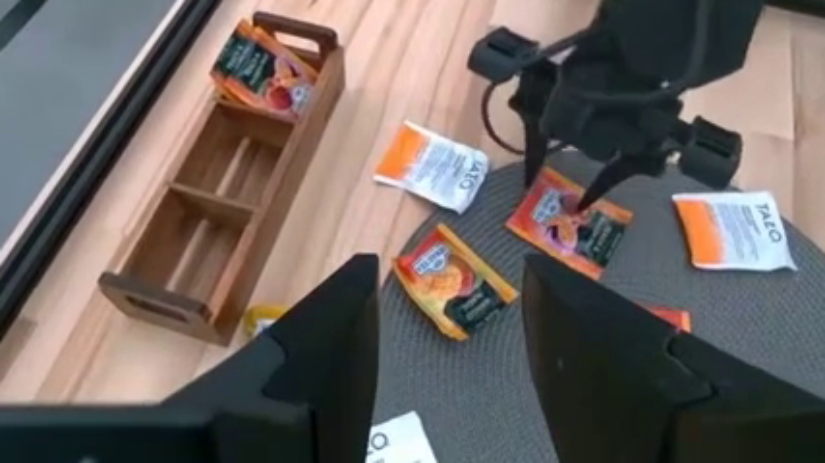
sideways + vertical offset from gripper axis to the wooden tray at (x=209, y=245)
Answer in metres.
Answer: 0.147 metres to the left; 0.145 metres down
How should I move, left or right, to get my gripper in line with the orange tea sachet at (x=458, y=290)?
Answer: Right
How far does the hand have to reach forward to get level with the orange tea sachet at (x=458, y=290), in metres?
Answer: 0.284 metres
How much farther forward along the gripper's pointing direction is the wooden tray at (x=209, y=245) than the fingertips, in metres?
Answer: 0.310 metres
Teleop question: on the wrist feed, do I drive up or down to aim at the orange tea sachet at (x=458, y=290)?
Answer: Down
